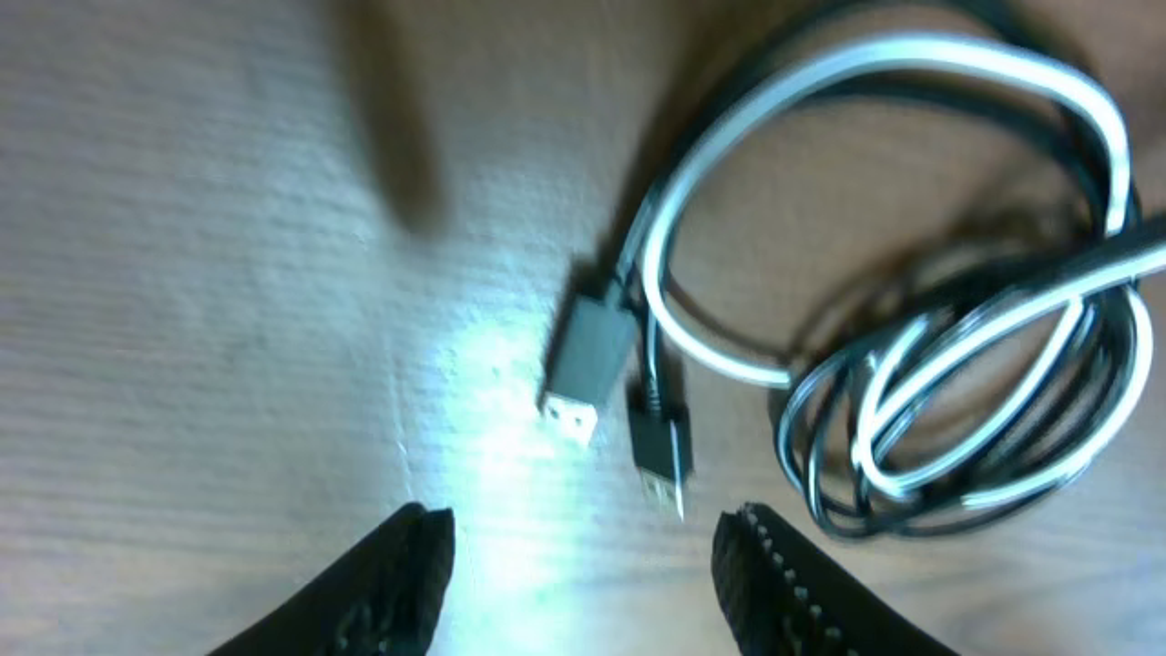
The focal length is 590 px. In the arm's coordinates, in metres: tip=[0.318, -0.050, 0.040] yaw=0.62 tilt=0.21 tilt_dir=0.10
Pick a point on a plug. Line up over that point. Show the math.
Plug: at (596, 334)
Where the gripper would land: (544, 357)
Gap right in the image ≈ 0.012 m
Gap up in the image ≈ 0.008 m
Image right, in the arm's axes = (cos(yaw), sin(yaw)) = (cos(0.62), sin(0.62)) = (0.814, 0.581)
Image up, in the arm's axes = (-sin(yaw), cos(yaw)) = (-0.581, 0.814)
Move = gap right × image right + gap up × image up = 0.012 × (0.814, 0.581) + 0.008 × (-0.581, 0.814) = (0.005, 0.013) m
New position = tip + move = (0.318, -0.050) + (0.005, 0.013) = (0.323, -0.037) m
Length of the move = √(0.005² + 0.013²) = 0.014 m
Lined up before moving (within 0.02 m)? 0.014 < 0.02, so yes
